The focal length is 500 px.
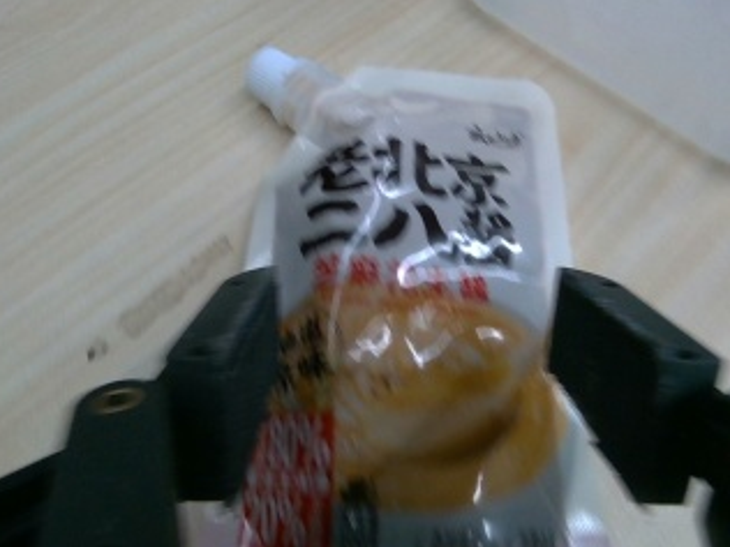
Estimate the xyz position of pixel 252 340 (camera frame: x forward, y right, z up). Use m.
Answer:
(0.078, -0.017, -0.010)

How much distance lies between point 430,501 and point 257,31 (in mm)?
165

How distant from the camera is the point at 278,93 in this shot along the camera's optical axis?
0.15 meters

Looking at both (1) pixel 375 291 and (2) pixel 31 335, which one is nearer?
(1) pixel 375 291

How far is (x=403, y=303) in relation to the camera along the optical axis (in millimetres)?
120

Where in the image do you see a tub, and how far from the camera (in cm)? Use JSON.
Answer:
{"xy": [689, 65], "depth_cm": 16.6}

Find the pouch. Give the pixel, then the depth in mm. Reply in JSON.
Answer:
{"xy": [407, 261], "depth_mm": 124}

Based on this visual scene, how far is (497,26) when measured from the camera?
0.583ft

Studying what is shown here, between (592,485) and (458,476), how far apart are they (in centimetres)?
4.0

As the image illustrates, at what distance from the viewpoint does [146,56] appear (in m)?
0.18

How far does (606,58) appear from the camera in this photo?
0.552ft

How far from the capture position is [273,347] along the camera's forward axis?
0.309 ft

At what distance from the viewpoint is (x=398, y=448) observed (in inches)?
4.26

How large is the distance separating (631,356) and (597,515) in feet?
0.22

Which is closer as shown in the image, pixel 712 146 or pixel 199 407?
pixel 199 407

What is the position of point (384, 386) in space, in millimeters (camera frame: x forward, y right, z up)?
(112, 4, -25)

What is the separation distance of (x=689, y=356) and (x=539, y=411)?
0.05 metres

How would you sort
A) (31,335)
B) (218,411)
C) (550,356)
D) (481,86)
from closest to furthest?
(218,411) → (550,356) → (31,335) → (481,86)

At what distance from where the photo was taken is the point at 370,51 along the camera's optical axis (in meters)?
0.17
